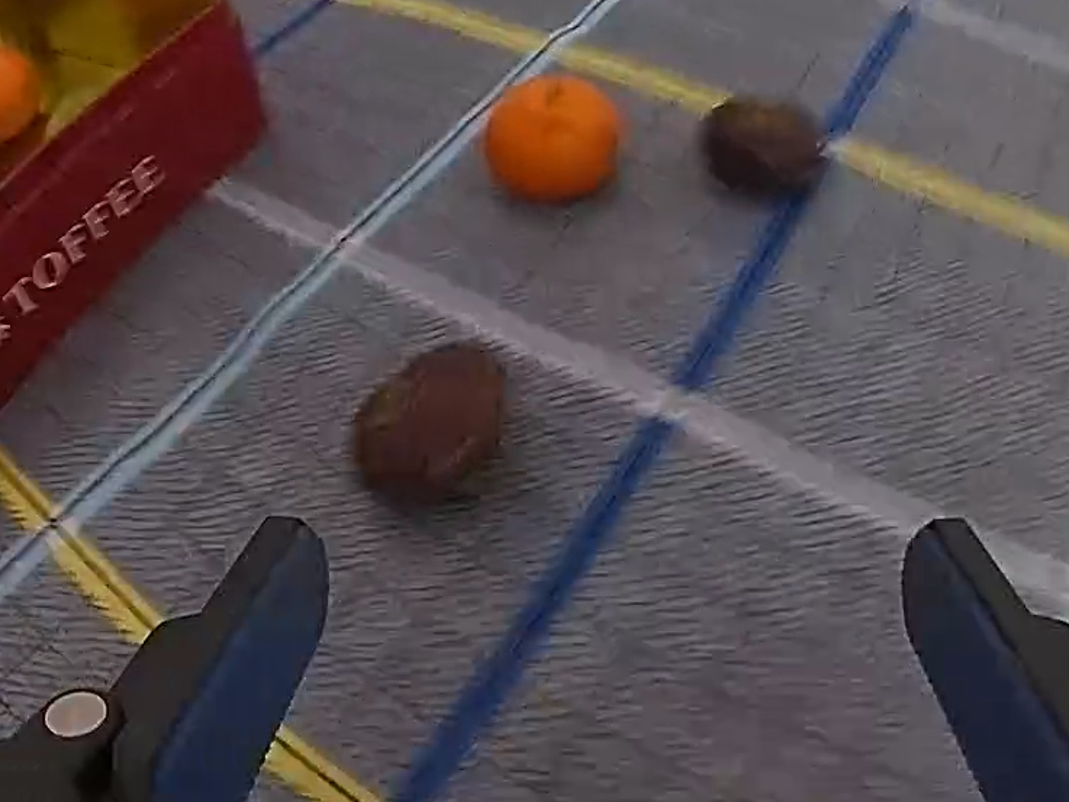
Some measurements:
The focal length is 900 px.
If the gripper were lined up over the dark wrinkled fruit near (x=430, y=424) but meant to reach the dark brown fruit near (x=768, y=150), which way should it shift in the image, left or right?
right
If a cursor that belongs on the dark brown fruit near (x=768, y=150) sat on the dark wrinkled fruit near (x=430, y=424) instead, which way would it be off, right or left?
left
